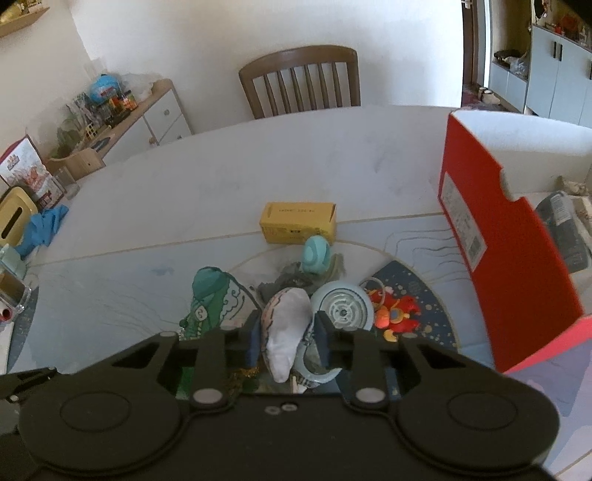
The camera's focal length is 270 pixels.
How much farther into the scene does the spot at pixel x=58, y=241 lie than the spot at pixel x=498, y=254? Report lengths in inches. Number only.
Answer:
10.5
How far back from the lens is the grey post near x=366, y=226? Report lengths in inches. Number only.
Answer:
Can't see any grey post
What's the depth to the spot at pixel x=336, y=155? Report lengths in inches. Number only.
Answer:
14.6
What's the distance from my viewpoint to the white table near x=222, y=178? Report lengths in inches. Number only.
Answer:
15.6
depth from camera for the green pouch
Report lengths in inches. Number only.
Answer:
7.7
